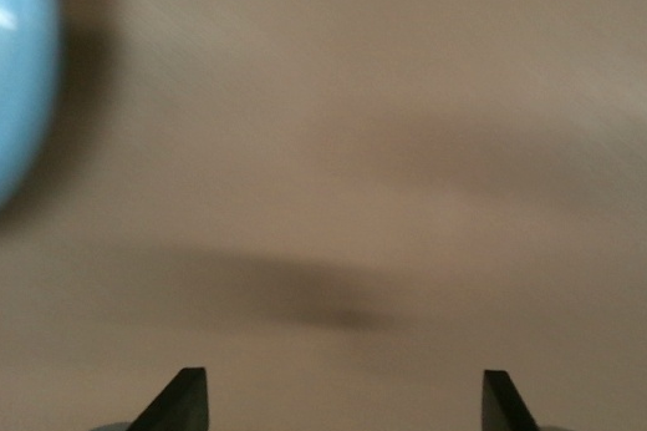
Query: You're trying to reach the blue plate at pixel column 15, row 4. Move left or right? Format: JSON
Result: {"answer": "left"}
Query: How far ahead of the fingertips, in the direction they point, is the blue plate (cm)? Format: JSON
Result: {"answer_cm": 2.1}
Query: In the wrist cam, what up/down offset separates the end effector's pointing axis from the blue plate (cm)? Format: JSON Use signs: + is up.
Result: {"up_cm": 13.8}
